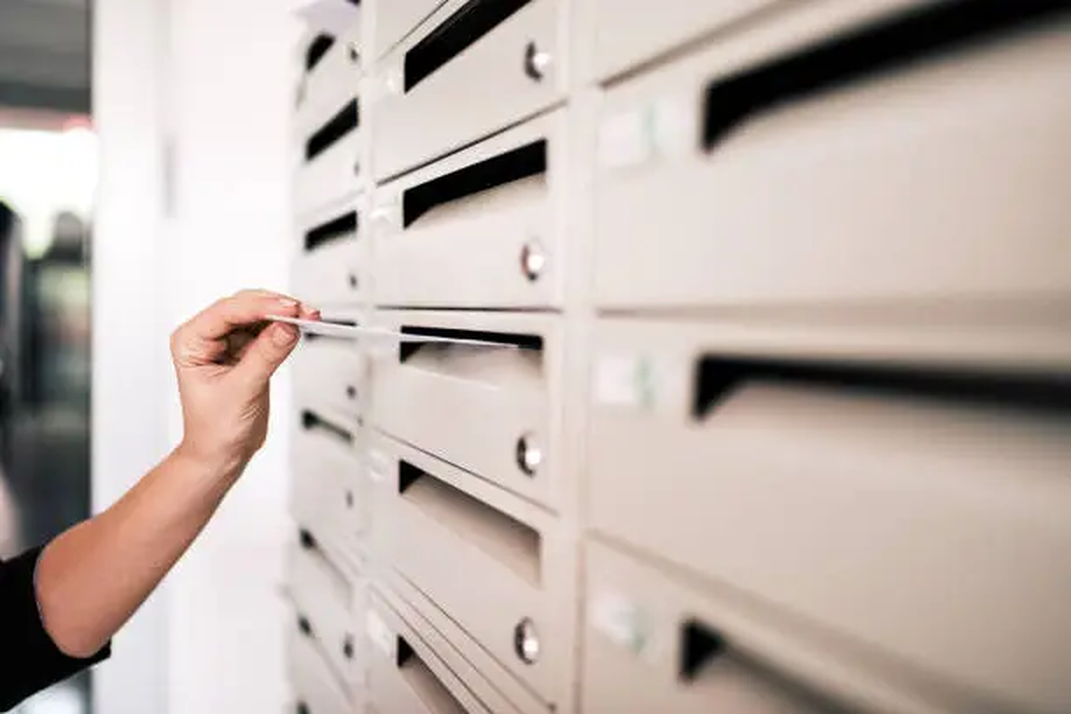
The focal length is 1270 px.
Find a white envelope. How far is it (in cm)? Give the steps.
Location: (378, 333)
Endpoints: (268, 319), (518, 349)
Size in the image = sqrt((518 - 268)^2 + (349 - 319)^2) = 252 px
True size: about 18.0 cm
Depth = focal length * true size / size in the image = 1270 * 18.0 / 252 = 90.7 cm
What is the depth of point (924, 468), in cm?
59.1
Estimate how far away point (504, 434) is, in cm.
85.6
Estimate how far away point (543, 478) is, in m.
0.813
